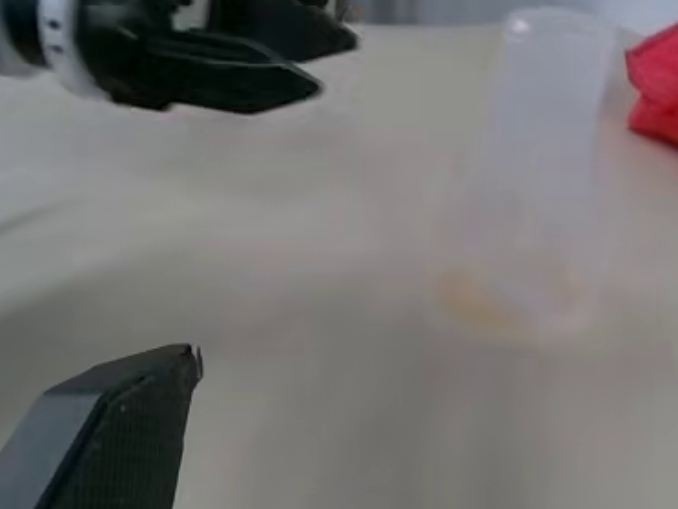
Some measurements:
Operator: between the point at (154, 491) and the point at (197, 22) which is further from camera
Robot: Depth comparison of the point at (154, 491) and the point at (197, 22): the farther is the point at (197, 22).
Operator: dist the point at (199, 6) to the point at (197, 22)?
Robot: Between the point at (199, 6) and the point at (197, 22), the distance is 0.008m.
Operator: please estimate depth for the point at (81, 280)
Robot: In camera coordinates, the point at (81, 280) has a depth of 0.354m.
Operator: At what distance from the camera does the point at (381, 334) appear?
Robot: The point at (381, 334) lies at roughly 0.324m from the camera.
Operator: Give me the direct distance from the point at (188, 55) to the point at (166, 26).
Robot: The point at (166, 26) lies at a distance from the point at (188, 55) of about 0.019m.
